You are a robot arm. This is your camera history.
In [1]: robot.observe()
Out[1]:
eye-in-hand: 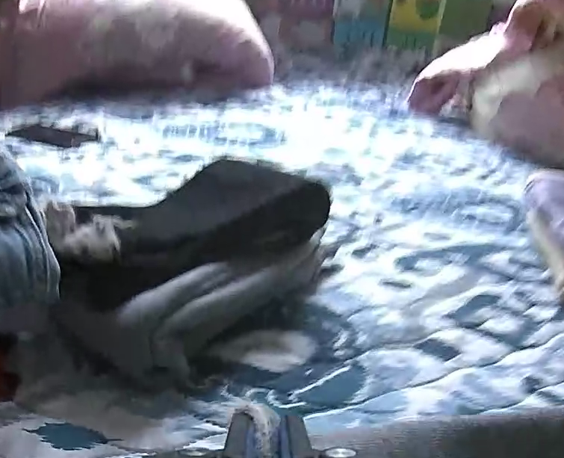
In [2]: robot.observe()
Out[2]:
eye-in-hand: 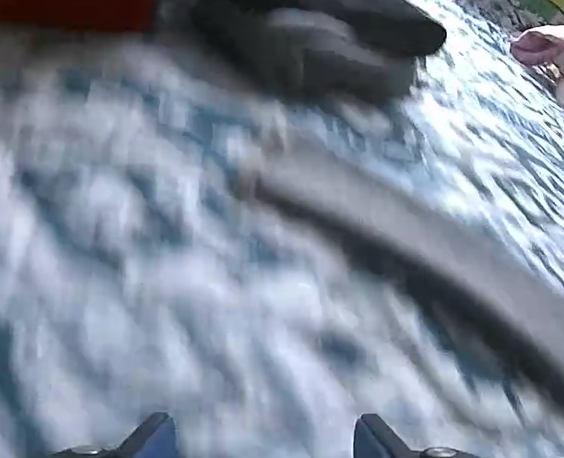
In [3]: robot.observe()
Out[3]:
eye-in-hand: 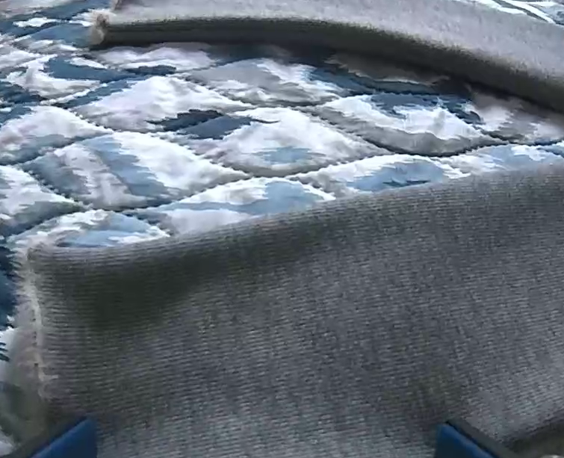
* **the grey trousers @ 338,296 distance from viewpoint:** 16.1 cm
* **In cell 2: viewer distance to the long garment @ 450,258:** 33.2 cm
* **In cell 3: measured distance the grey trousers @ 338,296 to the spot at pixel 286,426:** 4.3 cm
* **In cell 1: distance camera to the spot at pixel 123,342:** 32.0 cm
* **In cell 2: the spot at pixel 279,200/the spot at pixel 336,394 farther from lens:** The spot at pixel 279,200
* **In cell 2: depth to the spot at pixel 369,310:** 27.8 cm
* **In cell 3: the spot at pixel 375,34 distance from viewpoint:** 27.1 cm
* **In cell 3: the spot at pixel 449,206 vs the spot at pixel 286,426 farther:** The spot at pixel 449,206
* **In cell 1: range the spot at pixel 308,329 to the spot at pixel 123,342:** 14.5 cm
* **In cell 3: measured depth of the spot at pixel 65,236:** 18.0 cm
